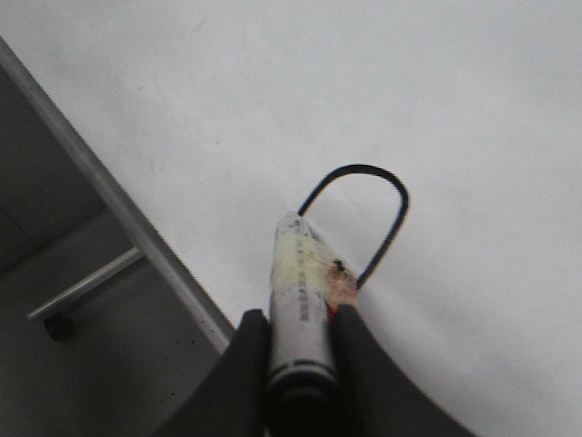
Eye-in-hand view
**Question:** Pixel (x=93, y=167) is how far from the camera in centimeters?
**Answer:** 34.5 cm.

**Question:** Distance of pixel (x=503, y=144) from the lens in centimeters?
**Answer:** 15.7 cm.

**Question:** What's the depth to pixel (x=465, y=237) in centimeters?
**Answer:** 17.1 cm.

**Question:** please estimate depth for pixel (x=422, y=227)
Report lengths in centimeters.
**Answer:** 18.2 cm.

**Question:** distance from pixel (x=422, y=227) to pixel (x=503, y=144) in centimeters?
**Answer:** 4.2 cm.

**Question:** How far is pixel (x=399, y=111) from where the picture was taken in centimeters?
**Answer:** 18.1 cm.

**Question:** Pixel (x=270, y=140) vs pixel (x=391, y=384): is the first one nearer the camera?
**Answer:** No.

